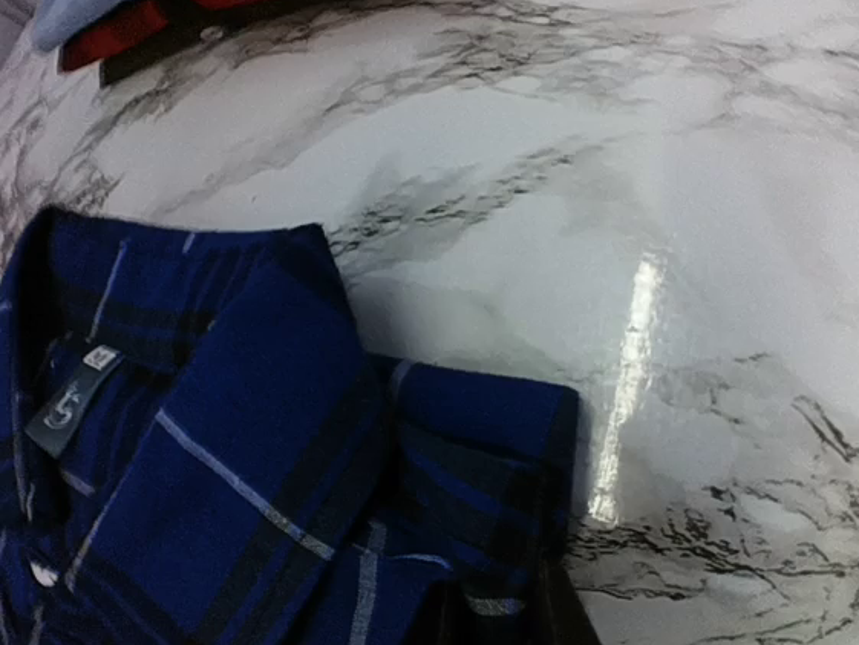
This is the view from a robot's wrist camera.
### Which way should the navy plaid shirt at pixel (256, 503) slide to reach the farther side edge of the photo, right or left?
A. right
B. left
A.

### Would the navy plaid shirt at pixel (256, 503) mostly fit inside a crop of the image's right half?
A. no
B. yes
A.

